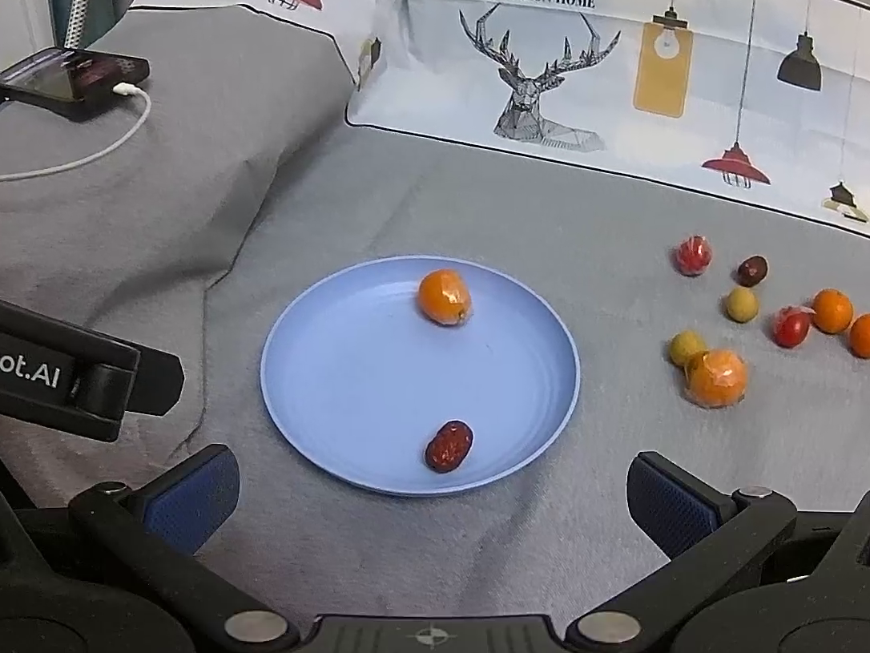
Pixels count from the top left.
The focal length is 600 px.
Input: In Hebrew reading order, which of the red fruit seen at x=694, y=251 or the orange fruit seen at x=441, y=294 would be read first?
Output: The red fruit.
Input: After turning this image a quarter turn counterclockwise, is the dark phone seen at x=67, y=81 below or above the red fruit seen at x=694, y=251?
Output: Below.
Input: Reading this image like a line of Arabic text, which would you reach first, the orange fruit seen at x=441, y=294 or the dark phone seen at x=67, y=81?
Output: The orange fruit.
Input: If someone viewed this photo upside down, would the dark phone seen at x=67, y=81 look lower than the orange fruit seen at x=441, y=294 to them?
Output: Yes.
